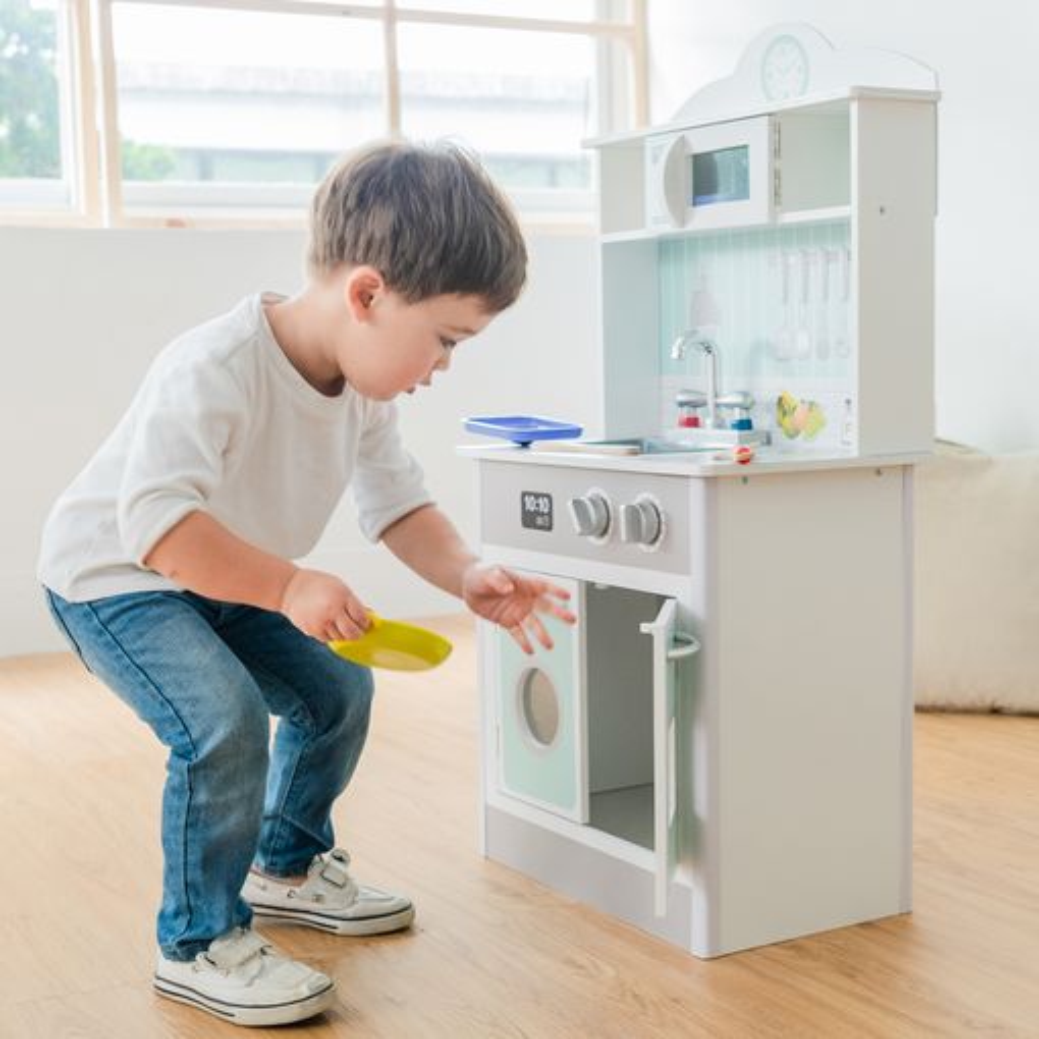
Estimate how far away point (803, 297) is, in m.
2.363
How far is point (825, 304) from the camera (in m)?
2.332
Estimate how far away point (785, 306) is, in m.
2.395
